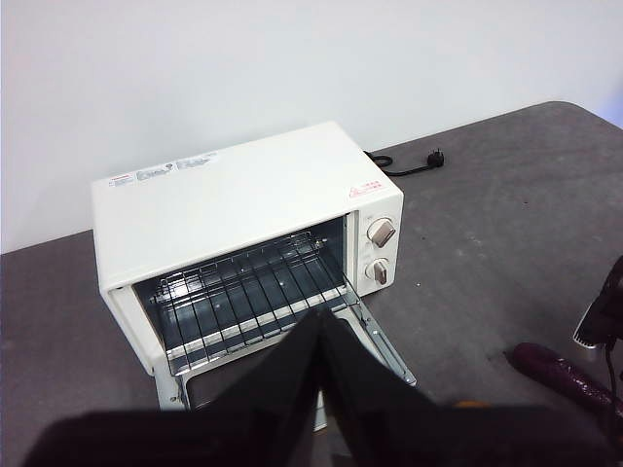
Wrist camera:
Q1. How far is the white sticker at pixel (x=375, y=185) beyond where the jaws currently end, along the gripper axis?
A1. Approx. 43.5 cm.

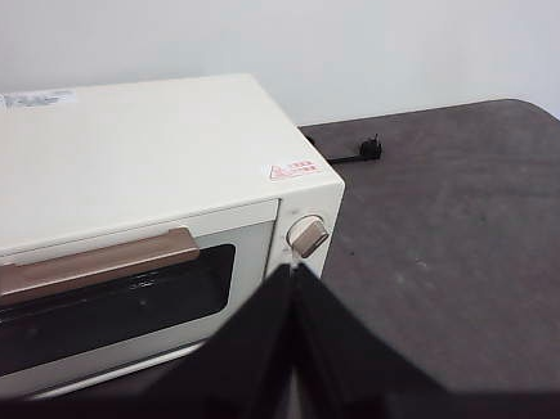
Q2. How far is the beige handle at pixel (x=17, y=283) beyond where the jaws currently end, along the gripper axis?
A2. Approx. 22.0 cm.

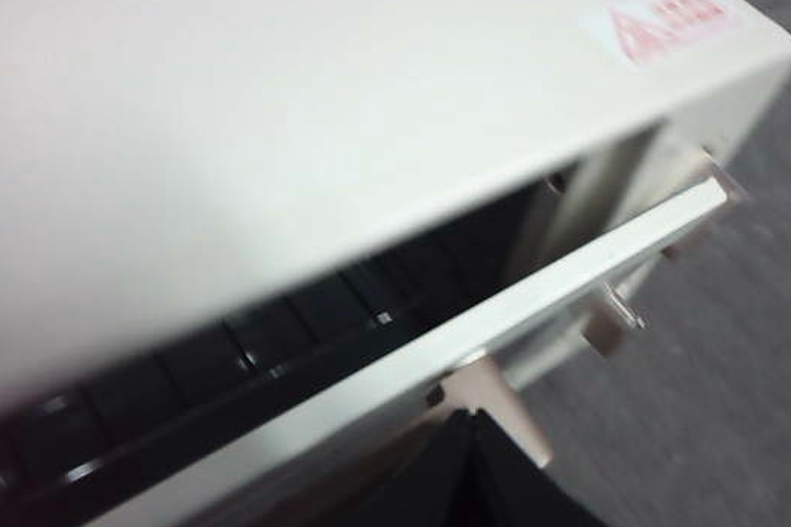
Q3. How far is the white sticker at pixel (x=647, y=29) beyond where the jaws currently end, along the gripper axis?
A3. Approx. 6.3 cm.

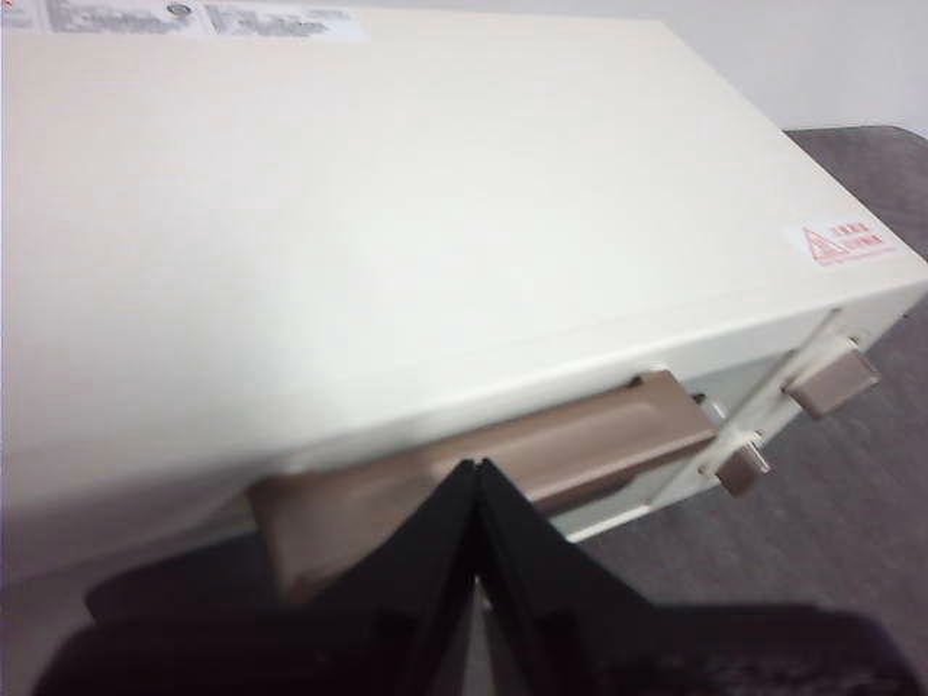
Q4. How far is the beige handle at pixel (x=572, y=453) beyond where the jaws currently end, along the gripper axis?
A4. Approx. 5.6 cm.

